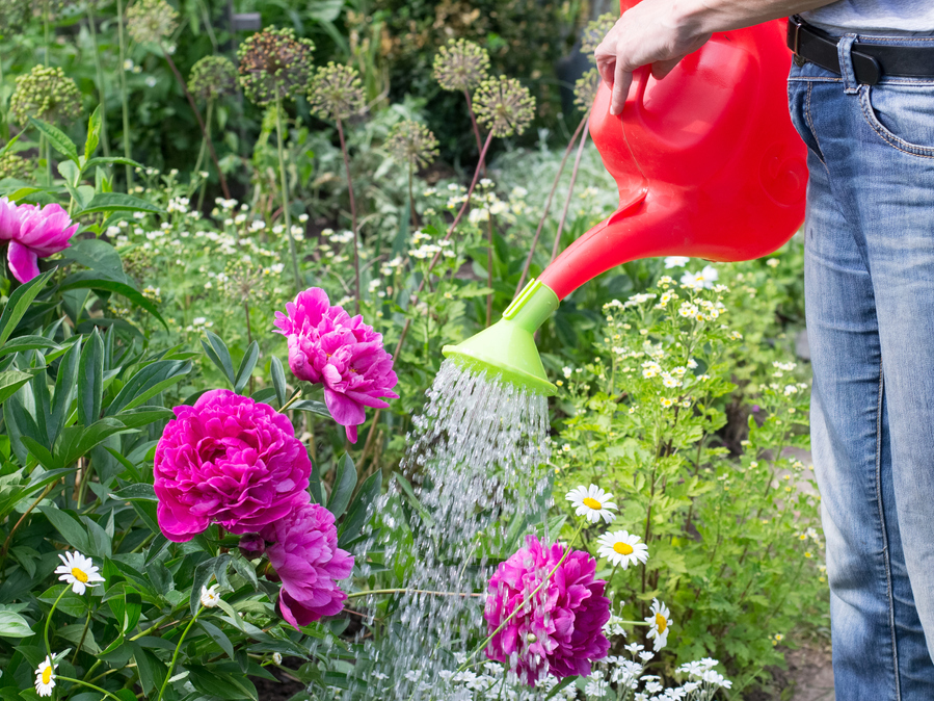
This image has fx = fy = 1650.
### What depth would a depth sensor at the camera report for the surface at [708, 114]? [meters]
Close to 1.84 m.

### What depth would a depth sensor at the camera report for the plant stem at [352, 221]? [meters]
Close to 2.73 m.

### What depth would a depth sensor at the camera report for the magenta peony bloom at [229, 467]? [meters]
Close to 1.57 m.

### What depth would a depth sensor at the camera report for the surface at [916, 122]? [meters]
Close to 1.61 m.

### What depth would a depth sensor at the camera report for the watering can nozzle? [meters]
Close to 1.76 m.

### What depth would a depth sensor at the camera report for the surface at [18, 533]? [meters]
Close to 1.81 m.

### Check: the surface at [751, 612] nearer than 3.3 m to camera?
yes

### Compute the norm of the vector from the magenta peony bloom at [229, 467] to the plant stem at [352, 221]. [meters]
Best guess: 1.23 m.

